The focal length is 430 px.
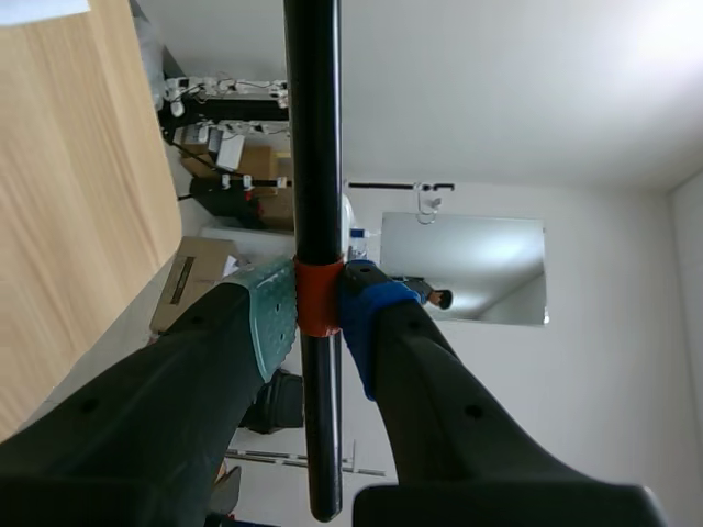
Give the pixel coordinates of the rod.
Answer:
[313,132]

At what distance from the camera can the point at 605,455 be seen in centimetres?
201.8

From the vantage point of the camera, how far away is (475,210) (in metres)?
2.40

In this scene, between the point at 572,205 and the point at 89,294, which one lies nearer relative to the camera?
the point at 89,294

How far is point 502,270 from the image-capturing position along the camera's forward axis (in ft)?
7.57

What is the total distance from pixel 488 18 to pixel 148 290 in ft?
5.31

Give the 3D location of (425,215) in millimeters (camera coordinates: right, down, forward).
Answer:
(377, -252, 2410)

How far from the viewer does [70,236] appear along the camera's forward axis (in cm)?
38.3

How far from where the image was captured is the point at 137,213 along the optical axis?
0.48 meters

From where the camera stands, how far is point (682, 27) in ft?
4.37

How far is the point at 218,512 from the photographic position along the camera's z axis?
0.71m

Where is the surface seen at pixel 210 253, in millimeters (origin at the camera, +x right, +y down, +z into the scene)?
(-677, -35, 1967)

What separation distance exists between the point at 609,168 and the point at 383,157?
1.14 meters

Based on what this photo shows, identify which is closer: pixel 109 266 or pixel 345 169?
pixel 109 266

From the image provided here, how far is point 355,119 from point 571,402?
1.72 meters

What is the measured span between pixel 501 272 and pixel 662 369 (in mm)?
905

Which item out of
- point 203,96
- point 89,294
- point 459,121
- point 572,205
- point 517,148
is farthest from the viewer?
point 572,205

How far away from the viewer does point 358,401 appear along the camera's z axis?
214.5 cm
